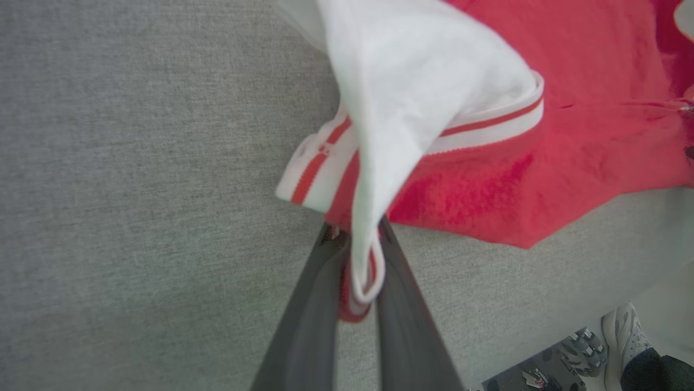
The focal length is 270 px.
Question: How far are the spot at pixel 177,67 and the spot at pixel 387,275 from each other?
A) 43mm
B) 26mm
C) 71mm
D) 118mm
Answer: D) 118mm

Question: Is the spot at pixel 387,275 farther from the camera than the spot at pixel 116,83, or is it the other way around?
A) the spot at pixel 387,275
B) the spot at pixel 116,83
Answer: B) the spot at pixel 116,83

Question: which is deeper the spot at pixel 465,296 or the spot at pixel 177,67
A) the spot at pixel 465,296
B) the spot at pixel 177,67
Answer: A) the spot at pixel 465,296

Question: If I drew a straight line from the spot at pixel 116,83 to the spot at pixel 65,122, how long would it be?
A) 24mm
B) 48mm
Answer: A) 24mm

